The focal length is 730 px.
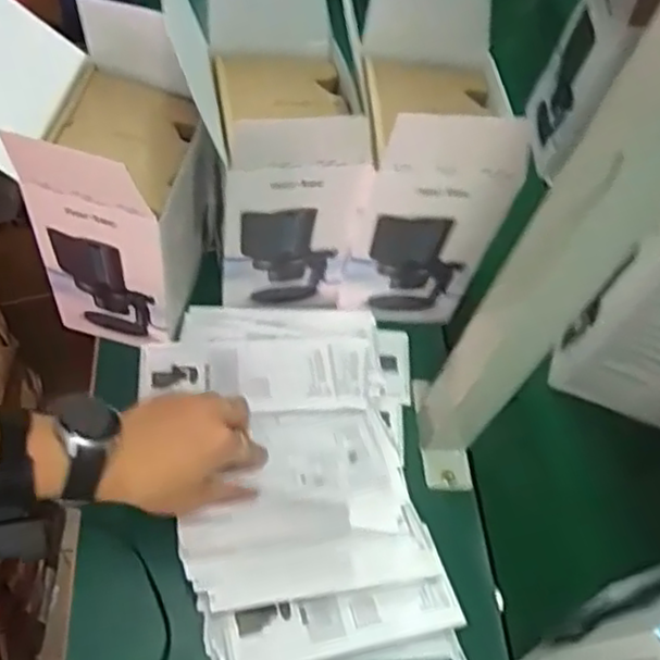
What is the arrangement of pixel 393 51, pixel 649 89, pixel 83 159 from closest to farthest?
pixel 649 89 < pixel 83 159 < pixel 393 51

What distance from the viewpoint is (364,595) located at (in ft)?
2.034

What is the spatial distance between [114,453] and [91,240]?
0.170m

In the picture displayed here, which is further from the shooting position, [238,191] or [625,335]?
[625,335]

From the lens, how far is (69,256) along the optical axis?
588mm

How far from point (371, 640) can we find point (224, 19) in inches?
19.90

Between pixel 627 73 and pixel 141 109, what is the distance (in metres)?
0.383

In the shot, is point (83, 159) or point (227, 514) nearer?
point (83, 159)

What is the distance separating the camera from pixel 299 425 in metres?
0.663

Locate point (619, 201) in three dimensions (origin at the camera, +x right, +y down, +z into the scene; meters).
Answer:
(0.141, -0.066, 0.385)

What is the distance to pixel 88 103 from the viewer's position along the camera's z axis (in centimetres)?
57.5

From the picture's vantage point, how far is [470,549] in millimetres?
684

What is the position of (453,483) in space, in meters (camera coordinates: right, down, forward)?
(0.104, 0.132, 0.709)

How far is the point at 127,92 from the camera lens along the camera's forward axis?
1.947ft

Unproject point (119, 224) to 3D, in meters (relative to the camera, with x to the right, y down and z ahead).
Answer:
(-0.159, -0.078, 0.525)

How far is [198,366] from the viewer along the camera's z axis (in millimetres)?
686

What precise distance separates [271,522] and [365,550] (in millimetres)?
76

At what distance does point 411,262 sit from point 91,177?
1.021 feet

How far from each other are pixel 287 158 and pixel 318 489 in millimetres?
263

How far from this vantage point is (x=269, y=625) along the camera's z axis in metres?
0.597

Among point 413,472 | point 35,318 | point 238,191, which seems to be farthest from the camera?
point 35,318

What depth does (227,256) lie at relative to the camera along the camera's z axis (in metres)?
0.642

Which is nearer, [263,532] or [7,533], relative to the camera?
[7,533]
